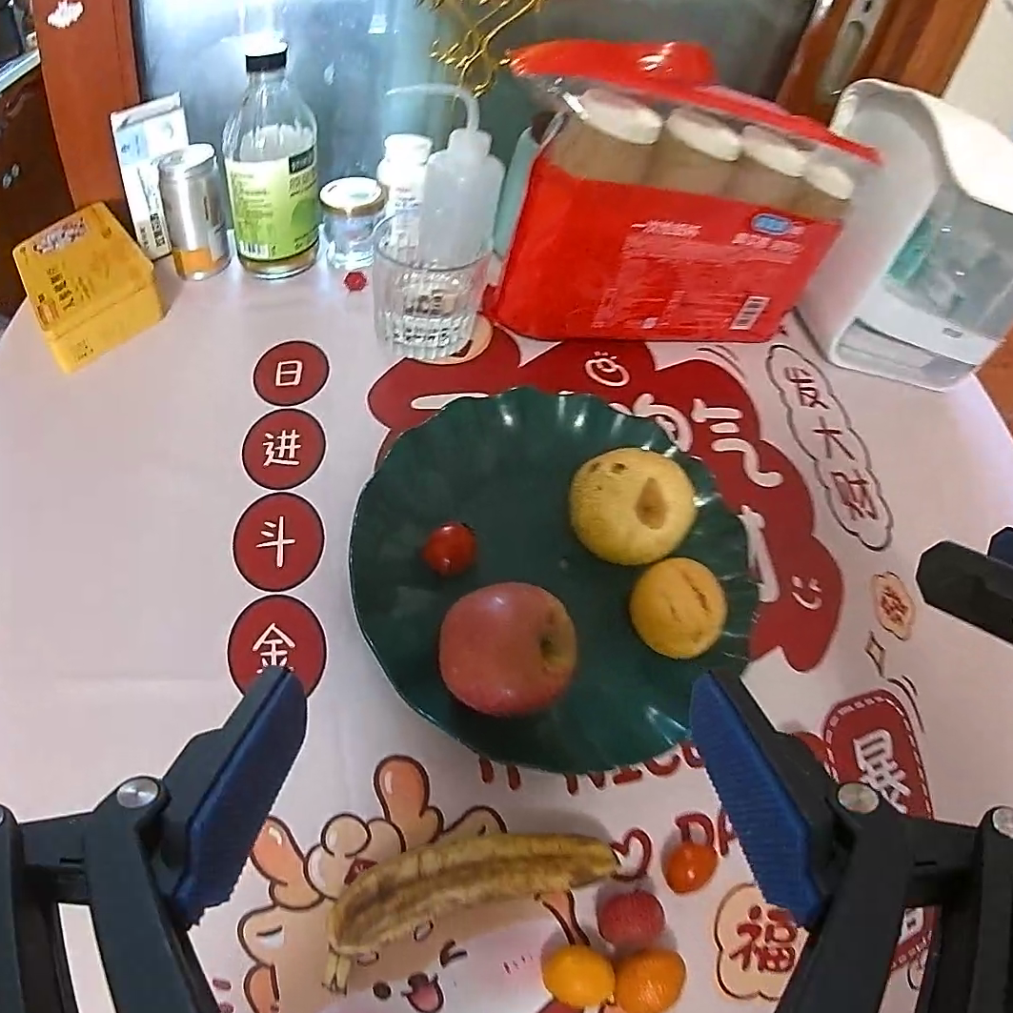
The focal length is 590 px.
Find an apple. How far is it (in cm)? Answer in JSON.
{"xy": [507, 652], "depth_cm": 25.6}
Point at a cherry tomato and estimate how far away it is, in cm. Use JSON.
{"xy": [693, 862], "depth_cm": 25.1}
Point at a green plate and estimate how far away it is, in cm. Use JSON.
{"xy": [492, 463], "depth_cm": 36.4}
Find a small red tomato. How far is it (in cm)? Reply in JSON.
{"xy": [629, 919], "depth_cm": 22.8}
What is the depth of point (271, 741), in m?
0.096
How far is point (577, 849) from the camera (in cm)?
24.3
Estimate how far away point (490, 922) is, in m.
0.244
